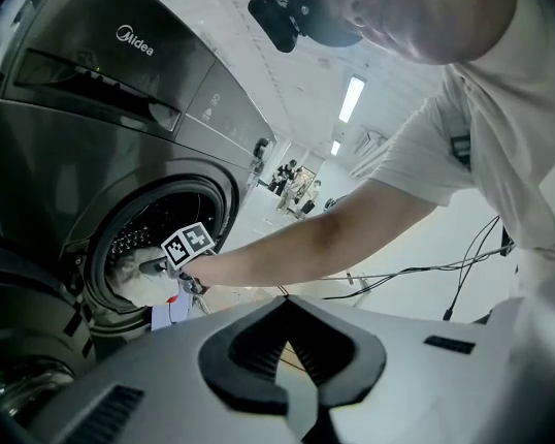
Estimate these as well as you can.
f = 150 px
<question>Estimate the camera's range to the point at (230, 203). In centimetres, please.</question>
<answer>47.1 centimetres or so.</answer>
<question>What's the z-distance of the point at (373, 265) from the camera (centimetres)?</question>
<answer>155.3 centimetres or so.</answer>
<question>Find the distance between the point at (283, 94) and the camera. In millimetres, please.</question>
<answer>Around 3098 millimetres.</answer>
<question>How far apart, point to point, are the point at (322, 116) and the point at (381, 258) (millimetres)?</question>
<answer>About 3400 millimetres, straight-line.</answer>
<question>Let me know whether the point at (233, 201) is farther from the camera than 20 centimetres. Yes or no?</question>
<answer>yes</answer>
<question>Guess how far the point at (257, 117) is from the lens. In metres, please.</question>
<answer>Roughly 0.315 metres.</answer>
